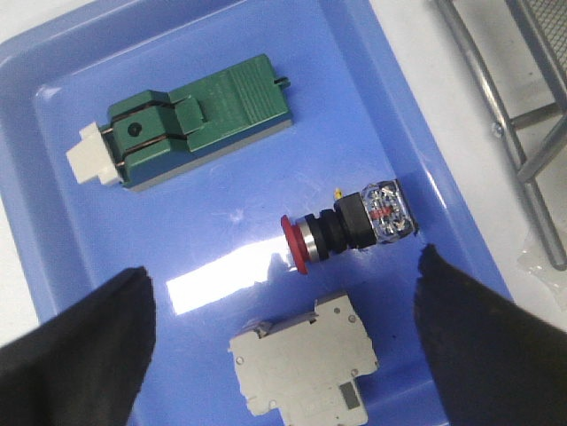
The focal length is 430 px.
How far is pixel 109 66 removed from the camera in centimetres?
31.7

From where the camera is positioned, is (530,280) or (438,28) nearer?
(530,280)

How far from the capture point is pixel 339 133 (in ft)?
0.97

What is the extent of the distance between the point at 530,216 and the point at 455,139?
6.7cm

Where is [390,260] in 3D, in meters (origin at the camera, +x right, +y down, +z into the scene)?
(0.069, 0.044, 0.283)

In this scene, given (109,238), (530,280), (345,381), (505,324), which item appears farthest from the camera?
(109,238)

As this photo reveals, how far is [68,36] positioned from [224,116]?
0.12 meters

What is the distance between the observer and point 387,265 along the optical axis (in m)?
0.28

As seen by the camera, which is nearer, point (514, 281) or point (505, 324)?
point (505, 324)

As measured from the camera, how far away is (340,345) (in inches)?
9.66

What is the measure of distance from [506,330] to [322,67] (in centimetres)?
25.3

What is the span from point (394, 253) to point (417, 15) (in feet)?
0.55

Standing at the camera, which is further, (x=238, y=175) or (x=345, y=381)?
(x=238, y=175)

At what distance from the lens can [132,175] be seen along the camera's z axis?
0.27 meters

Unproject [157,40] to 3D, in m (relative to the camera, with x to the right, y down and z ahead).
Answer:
(-0.092, -0.110, 0.316)

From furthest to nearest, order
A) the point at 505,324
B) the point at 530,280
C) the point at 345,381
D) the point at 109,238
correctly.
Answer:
the point at 109,238
the point at 530,280
the point at 345,381
the point at 505,324

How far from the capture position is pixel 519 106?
28.5cm

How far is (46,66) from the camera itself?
0.30m

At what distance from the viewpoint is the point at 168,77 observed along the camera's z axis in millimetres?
312

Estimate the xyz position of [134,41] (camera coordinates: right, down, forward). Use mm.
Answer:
(-108, -109, 314)

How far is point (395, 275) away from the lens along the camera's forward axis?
11.06 inches

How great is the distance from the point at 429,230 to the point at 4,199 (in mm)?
274

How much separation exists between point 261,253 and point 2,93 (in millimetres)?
207
